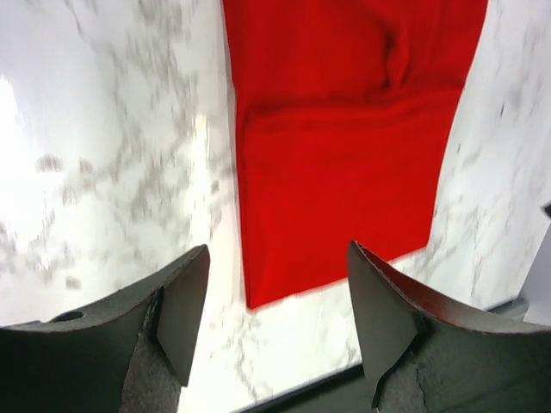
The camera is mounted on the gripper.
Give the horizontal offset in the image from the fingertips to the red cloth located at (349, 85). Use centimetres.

right 6.1

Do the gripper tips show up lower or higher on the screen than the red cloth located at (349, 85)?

lower

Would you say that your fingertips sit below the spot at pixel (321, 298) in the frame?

no

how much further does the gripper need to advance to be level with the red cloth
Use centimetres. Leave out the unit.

18.2

